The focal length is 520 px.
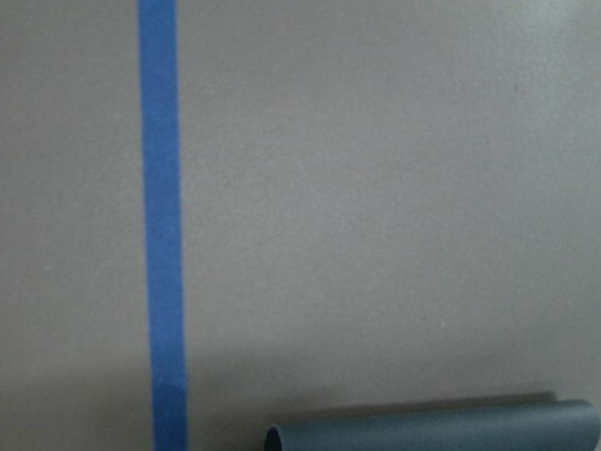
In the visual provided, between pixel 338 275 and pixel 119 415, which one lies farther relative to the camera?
pixel 338 275

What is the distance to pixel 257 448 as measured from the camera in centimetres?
17.7

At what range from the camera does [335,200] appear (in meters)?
0.179

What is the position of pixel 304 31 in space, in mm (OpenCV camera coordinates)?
(1, -62, 164)

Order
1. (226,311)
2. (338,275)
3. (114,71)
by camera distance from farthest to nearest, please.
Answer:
(338,275)
(226,311)
(114,71)

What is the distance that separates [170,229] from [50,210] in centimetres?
3.2

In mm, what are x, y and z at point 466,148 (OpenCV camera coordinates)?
(67, -31, 207)

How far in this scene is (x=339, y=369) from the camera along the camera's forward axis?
0.190 m

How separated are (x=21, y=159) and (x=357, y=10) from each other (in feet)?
0.370

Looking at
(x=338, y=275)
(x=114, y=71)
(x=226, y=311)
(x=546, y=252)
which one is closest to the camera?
(x=114, y=71)

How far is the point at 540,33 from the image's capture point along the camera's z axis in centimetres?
21.9

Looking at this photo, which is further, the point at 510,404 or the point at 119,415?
the point at 510,404

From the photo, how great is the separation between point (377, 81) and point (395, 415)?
125mm

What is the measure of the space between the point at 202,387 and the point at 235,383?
1.1 centimetres

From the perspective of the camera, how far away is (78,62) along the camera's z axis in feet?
0.437

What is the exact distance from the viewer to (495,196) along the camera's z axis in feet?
0.720

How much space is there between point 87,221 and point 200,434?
77 mm

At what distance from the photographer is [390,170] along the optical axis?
0.189 m

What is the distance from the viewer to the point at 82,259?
0.140 m

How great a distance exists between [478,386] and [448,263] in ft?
0.208

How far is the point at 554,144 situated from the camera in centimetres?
23.5

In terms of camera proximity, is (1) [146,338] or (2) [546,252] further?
(2) [546,252]

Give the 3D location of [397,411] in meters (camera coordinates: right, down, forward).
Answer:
(0.039, 0.075, 0.208)
